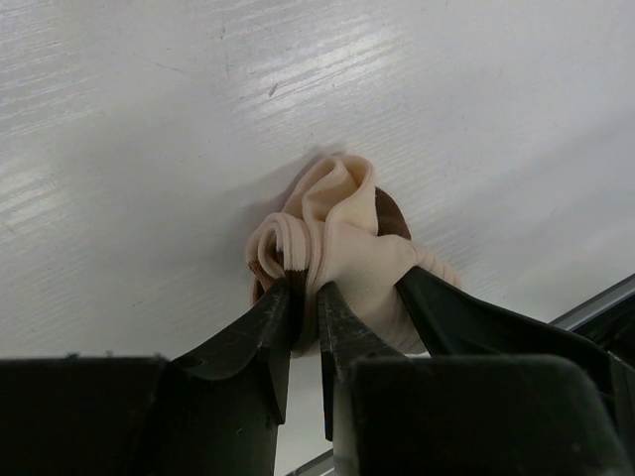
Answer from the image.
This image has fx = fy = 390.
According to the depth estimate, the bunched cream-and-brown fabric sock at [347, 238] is 13.7 centimeters from the camera.
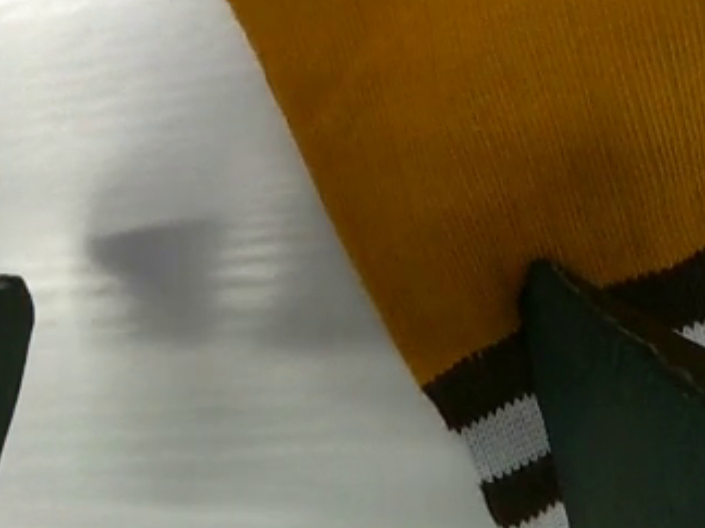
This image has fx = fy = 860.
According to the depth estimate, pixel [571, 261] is 13.4 centimeters from the camera.
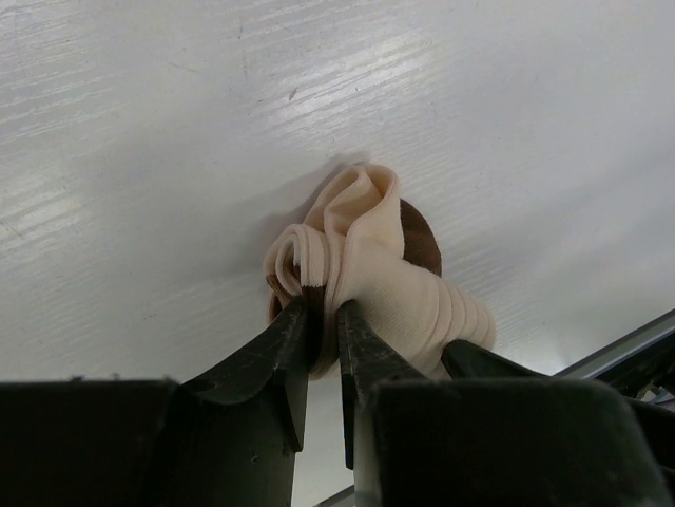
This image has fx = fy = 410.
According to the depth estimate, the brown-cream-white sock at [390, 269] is 14.1 centimeters from the camera.
